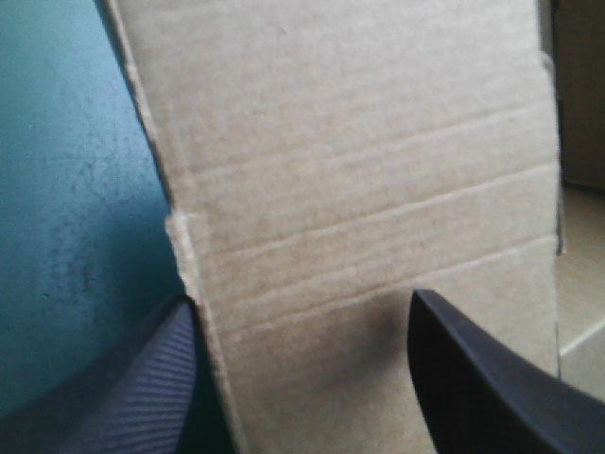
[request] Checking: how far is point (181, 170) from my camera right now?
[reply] 4.2 in.
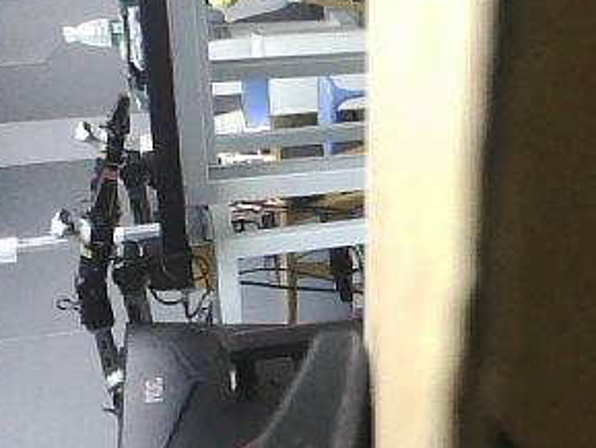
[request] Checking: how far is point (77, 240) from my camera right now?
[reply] 89.8 in.
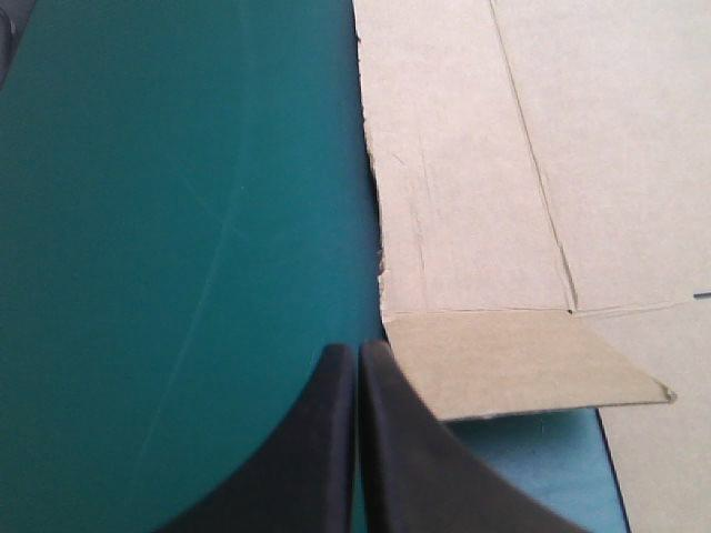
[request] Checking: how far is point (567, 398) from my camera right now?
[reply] 8.0 in.
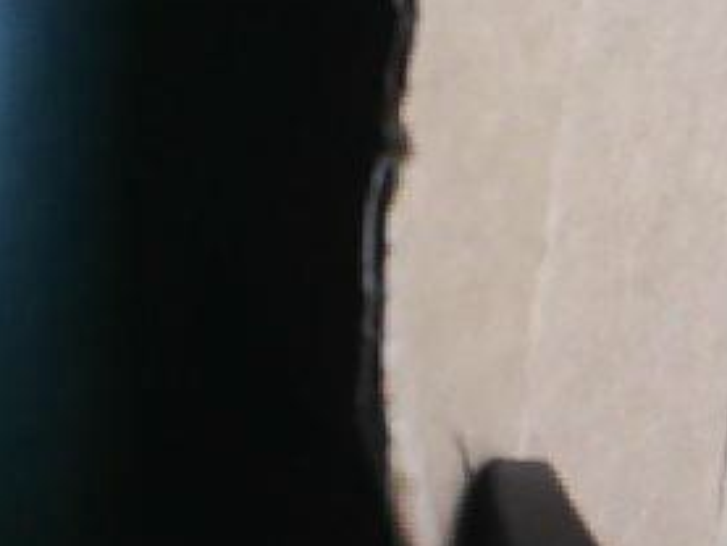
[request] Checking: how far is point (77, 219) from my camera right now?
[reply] 4.7 in.
